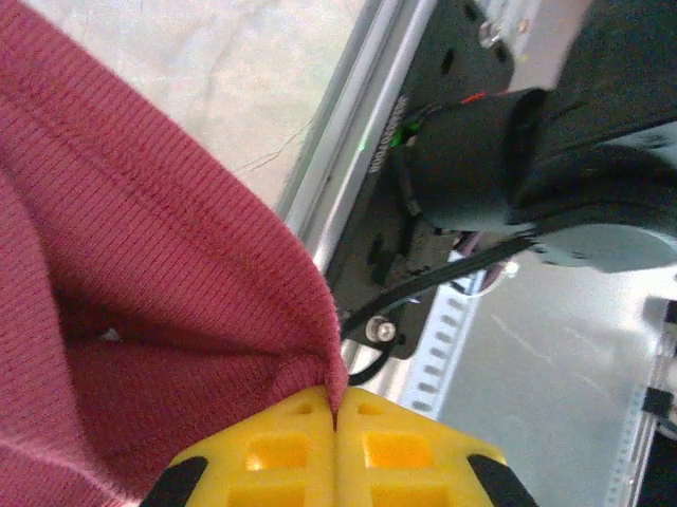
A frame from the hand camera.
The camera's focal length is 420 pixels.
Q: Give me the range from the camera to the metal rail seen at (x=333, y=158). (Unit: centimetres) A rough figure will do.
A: about 19 centimetres
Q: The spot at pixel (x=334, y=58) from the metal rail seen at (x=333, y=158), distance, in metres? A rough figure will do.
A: about 0.04 metres
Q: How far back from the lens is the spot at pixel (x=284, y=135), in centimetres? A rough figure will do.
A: about 18 centimetres
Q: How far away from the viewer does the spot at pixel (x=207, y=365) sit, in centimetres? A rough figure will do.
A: about 12 centimetres
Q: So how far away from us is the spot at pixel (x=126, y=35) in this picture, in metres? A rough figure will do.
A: about 0.14 metres
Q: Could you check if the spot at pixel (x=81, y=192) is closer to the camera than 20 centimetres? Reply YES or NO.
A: YES
